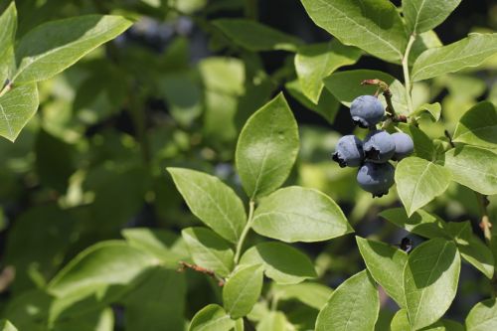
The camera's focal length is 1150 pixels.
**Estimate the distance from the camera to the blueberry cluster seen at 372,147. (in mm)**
It's 398 mm away.

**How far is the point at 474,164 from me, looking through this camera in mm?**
The camera is 401 mm from the point at 474,164.

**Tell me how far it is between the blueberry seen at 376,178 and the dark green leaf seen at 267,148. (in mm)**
Approximately 53 mm.

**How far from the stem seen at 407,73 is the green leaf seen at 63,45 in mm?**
I'd say 132 mm.

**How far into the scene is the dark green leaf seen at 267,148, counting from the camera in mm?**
That's 442 mm.

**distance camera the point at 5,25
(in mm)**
435 mm from the camera.

